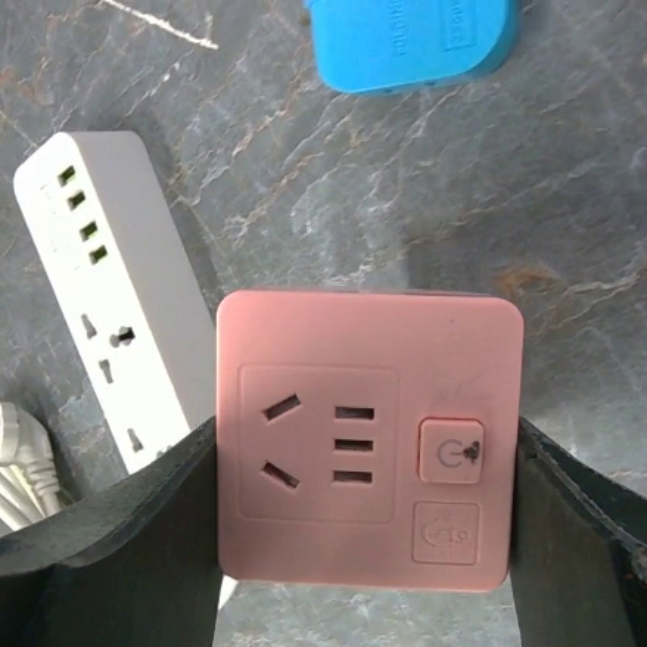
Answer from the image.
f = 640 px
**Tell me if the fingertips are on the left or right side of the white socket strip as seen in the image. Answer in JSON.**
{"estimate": "right"}

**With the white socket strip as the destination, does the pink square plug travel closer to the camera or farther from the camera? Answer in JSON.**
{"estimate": "farther"}

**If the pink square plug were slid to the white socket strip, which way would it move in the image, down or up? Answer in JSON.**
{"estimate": "up"}

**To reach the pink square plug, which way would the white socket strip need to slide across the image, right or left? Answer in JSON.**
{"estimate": "right"}

